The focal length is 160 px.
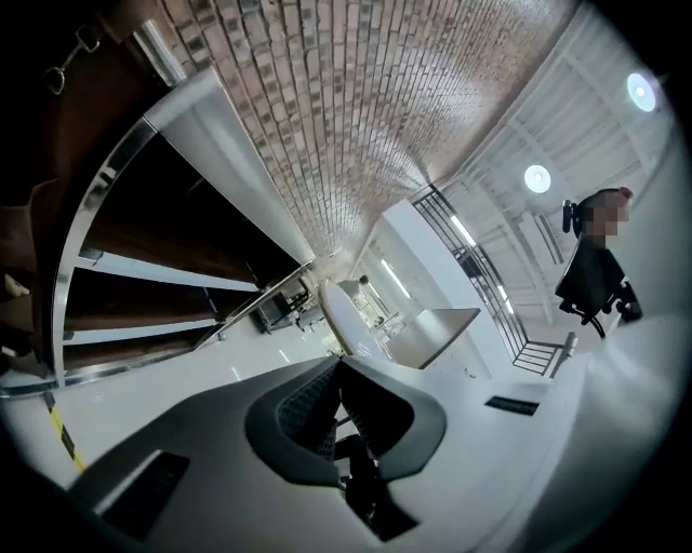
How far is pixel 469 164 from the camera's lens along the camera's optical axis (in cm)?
293.4

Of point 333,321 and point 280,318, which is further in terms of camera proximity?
point 280,318

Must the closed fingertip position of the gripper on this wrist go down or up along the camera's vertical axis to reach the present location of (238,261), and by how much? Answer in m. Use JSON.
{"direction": "up", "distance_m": 0.106}

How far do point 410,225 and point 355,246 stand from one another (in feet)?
4.483

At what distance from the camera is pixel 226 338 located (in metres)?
1.026

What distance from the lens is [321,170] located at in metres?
0.973

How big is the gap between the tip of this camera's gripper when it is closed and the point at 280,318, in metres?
2.007

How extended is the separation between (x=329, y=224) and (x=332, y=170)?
79.3 centimetres

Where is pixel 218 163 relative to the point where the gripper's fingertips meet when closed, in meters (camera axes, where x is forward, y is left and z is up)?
(0.047, 0.168, 0.197)

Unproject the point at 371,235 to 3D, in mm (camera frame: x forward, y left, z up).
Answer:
(3647, -680, 863)

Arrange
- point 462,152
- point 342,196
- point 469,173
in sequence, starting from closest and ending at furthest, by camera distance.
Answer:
1. point 342,196
2. point 462,152
3. point 469,173

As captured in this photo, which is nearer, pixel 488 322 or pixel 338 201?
pixel 338 201

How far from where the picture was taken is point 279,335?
2323 millimetres

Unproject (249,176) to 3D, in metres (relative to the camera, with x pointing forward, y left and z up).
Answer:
(0.209, 0.142, 0.150)

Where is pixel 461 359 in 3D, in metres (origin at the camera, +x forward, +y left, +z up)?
(2.115, -1.941, -1.401)

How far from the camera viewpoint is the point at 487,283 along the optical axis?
103.85 inches

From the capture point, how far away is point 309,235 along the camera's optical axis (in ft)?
5.774

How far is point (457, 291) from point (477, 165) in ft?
10.717

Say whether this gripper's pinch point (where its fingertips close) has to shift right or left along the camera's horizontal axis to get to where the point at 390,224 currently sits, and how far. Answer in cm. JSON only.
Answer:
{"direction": "right", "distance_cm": 82.6}

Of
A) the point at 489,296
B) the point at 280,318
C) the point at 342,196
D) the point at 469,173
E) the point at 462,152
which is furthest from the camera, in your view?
the point at 469,173

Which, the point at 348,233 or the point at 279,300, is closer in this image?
the point at 279,300

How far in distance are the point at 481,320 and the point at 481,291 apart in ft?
2.453

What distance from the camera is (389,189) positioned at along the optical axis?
1968 mm

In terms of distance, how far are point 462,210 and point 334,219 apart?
4.222 m

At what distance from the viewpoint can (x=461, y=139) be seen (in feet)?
5.531

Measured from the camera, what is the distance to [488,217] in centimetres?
325.9

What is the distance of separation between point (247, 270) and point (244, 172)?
0.618m
